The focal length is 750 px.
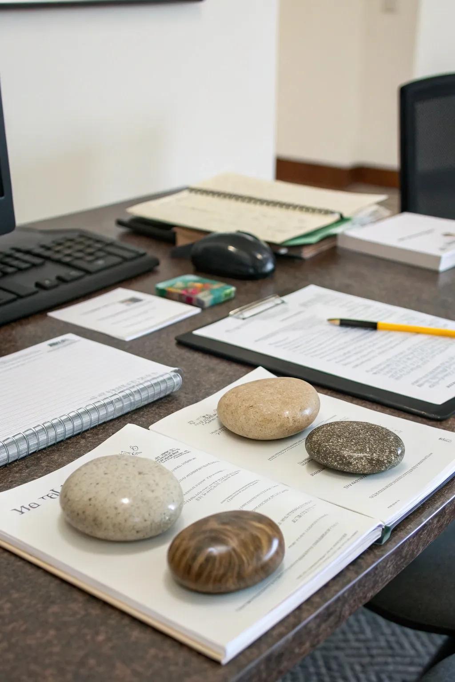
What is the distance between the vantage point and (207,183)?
1.39m

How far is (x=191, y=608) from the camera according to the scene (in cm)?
43

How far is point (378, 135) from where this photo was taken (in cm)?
452

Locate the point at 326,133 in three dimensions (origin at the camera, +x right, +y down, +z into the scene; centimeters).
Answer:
(61, -129, 465)

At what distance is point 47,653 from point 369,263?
0.81 metres

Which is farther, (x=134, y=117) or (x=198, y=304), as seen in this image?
(x=134, y=117)

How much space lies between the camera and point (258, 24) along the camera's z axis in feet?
5.44

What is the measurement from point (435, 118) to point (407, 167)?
13 centimetres

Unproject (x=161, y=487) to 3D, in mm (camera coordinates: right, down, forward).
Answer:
(-44, 98, 501)

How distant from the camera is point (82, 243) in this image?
1.08 meters

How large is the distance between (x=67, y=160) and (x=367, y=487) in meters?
1.01

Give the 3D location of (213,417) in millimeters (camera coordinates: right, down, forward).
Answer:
(-13, 67, 657)

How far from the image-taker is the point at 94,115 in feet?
4.55

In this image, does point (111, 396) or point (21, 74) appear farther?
point (21, 74)

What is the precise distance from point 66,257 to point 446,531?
2.07 feet

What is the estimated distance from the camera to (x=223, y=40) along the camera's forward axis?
5.21 ft

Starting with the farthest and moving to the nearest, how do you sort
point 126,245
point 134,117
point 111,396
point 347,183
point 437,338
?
point 347,183 > point 134,117 > point 126,245 > point 437,338 > point 111,396

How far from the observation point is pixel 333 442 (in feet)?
1.89

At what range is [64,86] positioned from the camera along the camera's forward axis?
131cm

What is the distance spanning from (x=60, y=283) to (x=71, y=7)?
0.58m

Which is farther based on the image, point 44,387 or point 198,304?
point 198,304

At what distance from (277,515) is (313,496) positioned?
39mm

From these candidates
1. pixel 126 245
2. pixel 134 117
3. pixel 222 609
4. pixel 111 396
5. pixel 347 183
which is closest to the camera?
pixel 222 609
